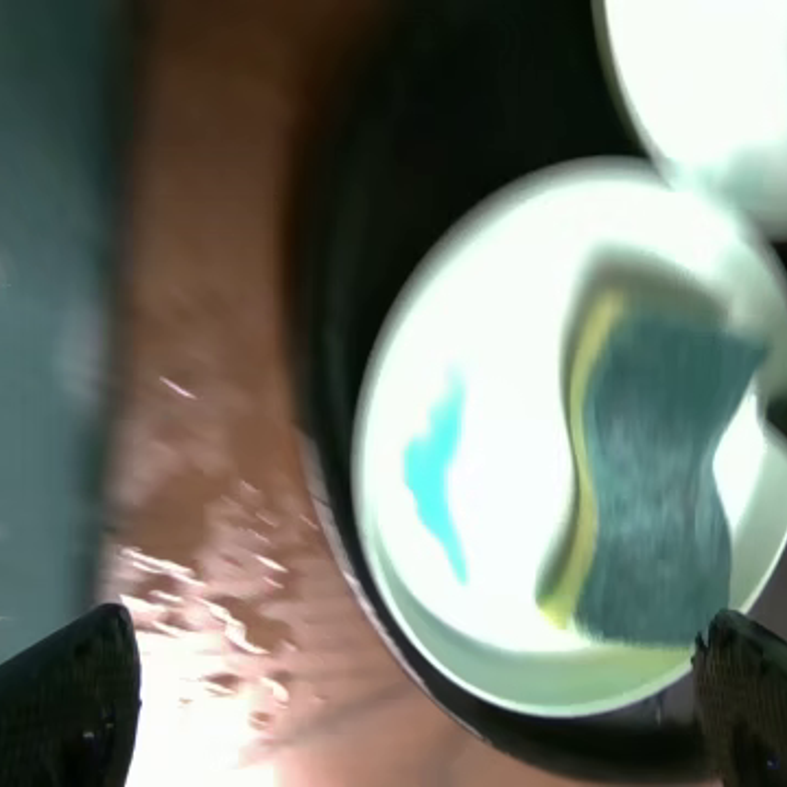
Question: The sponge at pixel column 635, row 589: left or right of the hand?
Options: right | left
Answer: right

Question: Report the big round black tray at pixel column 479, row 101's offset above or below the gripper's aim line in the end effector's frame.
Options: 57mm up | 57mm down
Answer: 57mm up

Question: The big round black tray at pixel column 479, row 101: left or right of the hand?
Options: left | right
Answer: right

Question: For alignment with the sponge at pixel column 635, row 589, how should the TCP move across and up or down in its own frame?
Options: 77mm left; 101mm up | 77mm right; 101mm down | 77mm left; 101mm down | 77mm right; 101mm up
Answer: 77mm right; 101mm down

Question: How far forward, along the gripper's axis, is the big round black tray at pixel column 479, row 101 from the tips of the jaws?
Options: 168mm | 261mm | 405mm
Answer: 168mm

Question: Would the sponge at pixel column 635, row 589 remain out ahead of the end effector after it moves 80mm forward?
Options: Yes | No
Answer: Yes

